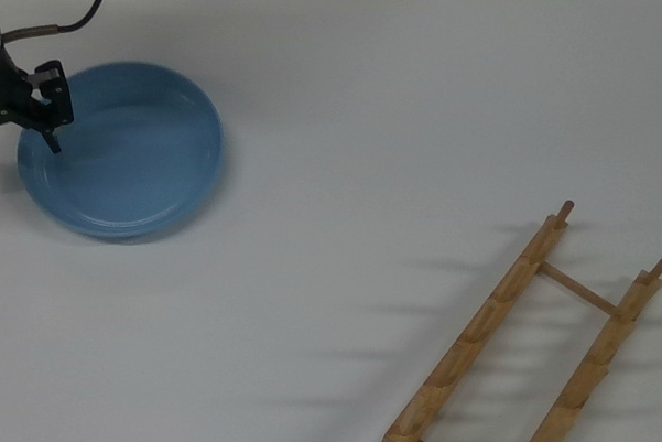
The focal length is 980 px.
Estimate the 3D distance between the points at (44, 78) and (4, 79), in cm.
5.5
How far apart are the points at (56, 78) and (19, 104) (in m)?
0.039
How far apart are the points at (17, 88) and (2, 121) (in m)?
0.046
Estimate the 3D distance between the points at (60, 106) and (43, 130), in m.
0.037
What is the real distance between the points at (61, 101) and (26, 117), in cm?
3.2
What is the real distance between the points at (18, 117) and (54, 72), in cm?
5.0
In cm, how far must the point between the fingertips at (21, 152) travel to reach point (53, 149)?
3.3
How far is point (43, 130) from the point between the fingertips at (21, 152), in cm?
5.5
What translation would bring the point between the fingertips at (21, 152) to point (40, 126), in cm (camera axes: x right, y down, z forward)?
3.1, -1.6, -5.2
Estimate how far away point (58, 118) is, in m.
0.868
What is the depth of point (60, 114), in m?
0.864
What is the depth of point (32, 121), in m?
0.850
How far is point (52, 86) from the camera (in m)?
0.826
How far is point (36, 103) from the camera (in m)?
0.872
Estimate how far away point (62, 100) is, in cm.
84.7
